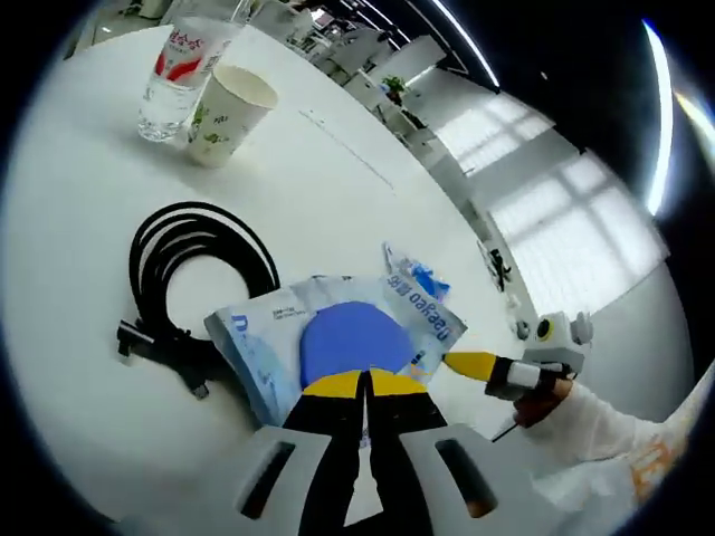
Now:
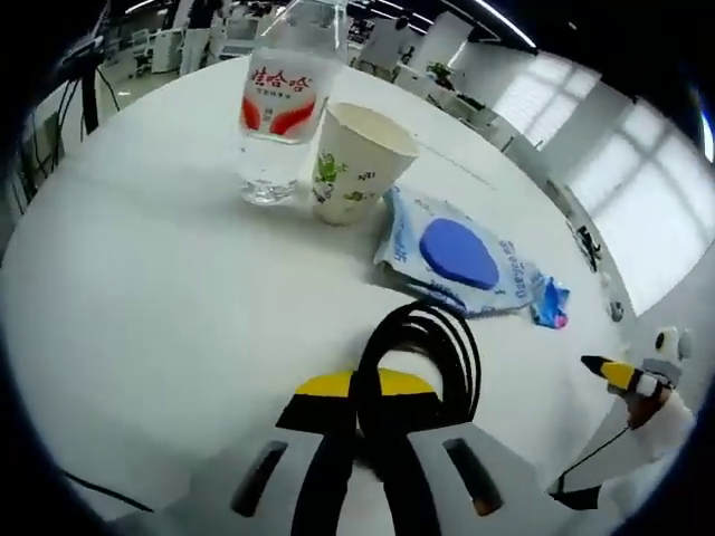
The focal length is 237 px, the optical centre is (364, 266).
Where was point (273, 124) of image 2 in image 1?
[170, 72]
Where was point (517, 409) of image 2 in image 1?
hidden
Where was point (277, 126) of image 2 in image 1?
[172, 74]
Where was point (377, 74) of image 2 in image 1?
[336, 73]
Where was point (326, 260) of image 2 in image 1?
[177, 188]
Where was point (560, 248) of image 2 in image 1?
[458, 258]
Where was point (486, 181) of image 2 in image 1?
[384, 177]
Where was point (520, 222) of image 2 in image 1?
[410, 220]
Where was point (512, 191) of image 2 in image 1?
[414, 195]
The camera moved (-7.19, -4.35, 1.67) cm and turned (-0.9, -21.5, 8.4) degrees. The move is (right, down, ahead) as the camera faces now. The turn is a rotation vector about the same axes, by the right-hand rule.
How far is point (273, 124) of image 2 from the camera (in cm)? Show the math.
Same point in image 1: (170, 72)
Lens distortion: too large to triangulate
Depth ≈ 11.2 cm
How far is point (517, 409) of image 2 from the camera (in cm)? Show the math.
Same point in image 1: hidden, so can't triangulate
Depth ≈ 17.2 cm
